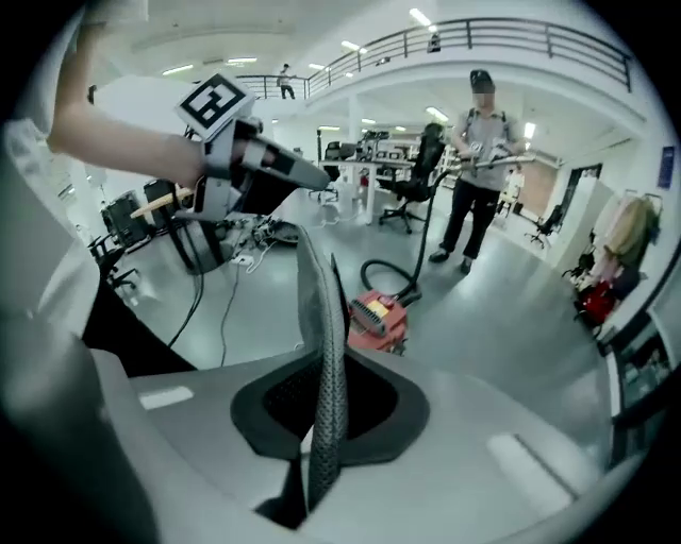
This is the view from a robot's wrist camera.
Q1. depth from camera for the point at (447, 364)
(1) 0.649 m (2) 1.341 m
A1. (1)

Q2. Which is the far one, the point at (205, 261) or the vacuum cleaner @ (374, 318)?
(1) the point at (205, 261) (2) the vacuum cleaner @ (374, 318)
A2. (1)

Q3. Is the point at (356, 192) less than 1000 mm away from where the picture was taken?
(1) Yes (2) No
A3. (2)

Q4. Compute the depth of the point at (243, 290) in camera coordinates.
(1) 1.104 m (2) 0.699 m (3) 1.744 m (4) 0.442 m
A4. (1)

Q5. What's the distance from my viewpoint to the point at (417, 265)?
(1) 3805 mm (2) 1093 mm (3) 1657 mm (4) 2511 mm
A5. (2)

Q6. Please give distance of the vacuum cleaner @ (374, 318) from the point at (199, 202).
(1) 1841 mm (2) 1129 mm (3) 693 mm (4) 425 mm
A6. (4)

